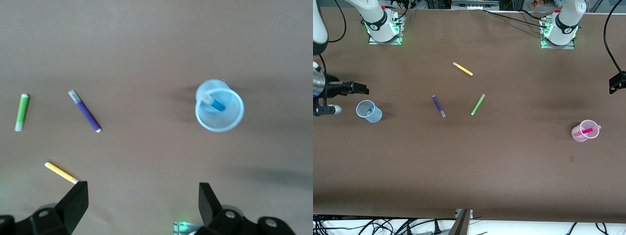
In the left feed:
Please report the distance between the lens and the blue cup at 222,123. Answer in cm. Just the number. 40.3
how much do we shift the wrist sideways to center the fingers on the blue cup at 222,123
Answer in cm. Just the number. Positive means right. +15.2
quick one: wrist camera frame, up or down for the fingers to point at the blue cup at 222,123 up
